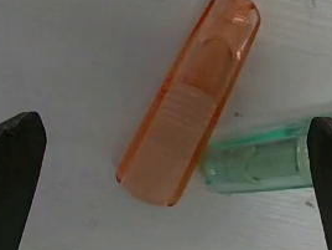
- camera range to the spot at pixel x=242, y=72: 18.5 cm.
- camera depth of the short stubby translucent orange marker at x=191, y=98: 17.8 cm.
- the spot at pixel x=234, y=20 camera depth: 17.0 cm.
- estimated depth of the spot at pixel x=166, y=4: 18.1 cm.
